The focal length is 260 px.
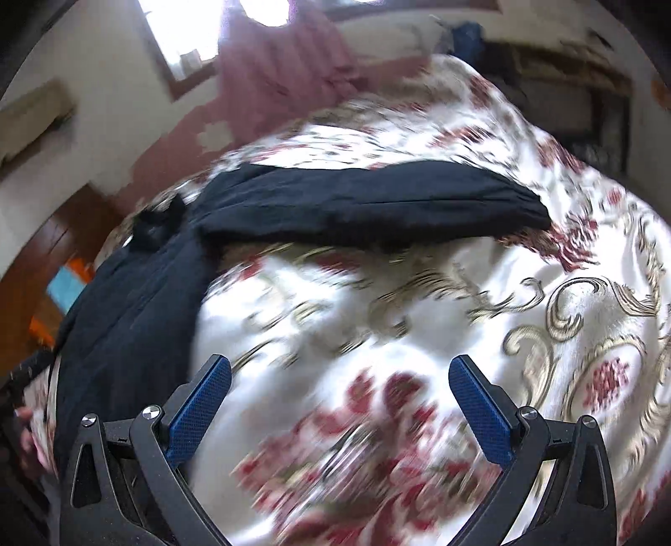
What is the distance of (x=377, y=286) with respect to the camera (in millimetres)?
222

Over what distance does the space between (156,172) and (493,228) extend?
5.659ft

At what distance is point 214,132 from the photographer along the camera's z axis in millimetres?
1077

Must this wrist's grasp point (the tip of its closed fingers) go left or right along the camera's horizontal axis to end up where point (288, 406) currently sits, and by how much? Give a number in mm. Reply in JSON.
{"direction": "left", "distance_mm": 36}

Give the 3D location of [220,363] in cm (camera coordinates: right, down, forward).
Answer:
(-5.2, 3.4, 9.8)

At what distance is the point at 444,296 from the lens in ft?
0.666

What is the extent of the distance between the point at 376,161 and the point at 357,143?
0.141 metres

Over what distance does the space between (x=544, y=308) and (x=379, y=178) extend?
225 millimetres

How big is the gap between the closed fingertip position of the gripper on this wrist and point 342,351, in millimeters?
52

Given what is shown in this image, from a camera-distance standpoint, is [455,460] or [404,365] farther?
[404,365]

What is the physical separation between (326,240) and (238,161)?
33.41 inches

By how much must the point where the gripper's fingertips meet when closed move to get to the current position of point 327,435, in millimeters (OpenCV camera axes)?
(-9, 58, 11)

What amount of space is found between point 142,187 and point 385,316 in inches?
70.18

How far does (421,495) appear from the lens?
10.5 cm

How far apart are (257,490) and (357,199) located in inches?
10.71

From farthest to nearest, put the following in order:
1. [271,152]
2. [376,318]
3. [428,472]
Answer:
[271,152] > [376,318] > [428,472]

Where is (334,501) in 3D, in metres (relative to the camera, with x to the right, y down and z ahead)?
(-0.004, 0.128, 0.111)

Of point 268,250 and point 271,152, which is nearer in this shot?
point 268,250

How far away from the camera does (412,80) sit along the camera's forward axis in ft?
2.538

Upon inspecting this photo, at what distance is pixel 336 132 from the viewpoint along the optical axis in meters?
0.610

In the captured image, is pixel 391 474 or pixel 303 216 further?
pixel 303 216

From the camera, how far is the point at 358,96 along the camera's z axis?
0.974 m

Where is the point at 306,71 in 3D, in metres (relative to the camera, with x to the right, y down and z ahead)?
(-0.154, -0.956, 0.859)

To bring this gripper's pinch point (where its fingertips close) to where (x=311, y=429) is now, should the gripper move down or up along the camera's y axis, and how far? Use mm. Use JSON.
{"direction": "down", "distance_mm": 56}

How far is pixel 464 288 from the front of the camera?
0.201m

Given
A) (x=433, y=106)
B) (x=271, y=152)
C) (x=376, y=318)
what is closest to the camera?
(x=376, y=318)

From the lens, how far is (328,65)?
0.837 m
